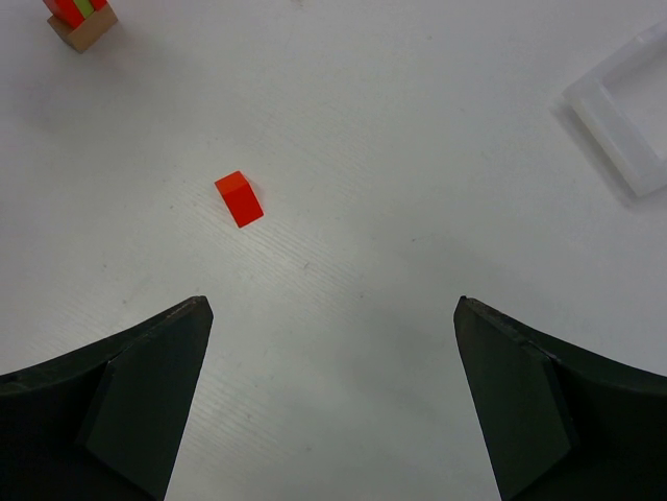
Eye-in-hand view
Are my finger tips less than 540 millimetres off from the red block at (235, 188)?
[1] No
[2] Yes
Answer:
[2] Yes
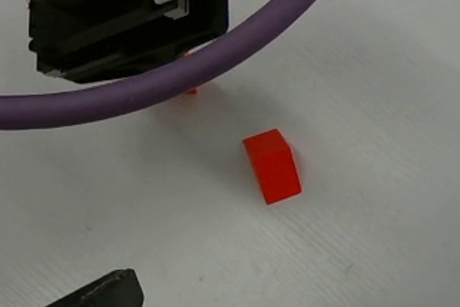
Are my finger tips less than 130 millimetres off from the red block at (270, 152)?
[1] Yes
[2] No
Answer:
[2] No
